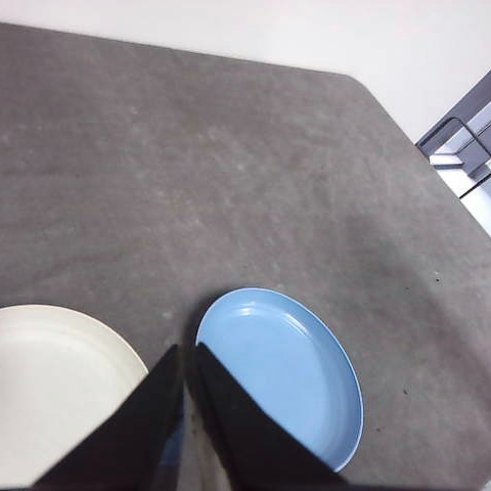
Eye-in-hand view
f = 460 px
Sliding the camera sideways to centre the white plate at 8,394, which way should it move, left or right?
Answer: left
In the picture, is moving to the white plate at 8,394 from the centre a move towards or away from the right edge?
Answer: away from
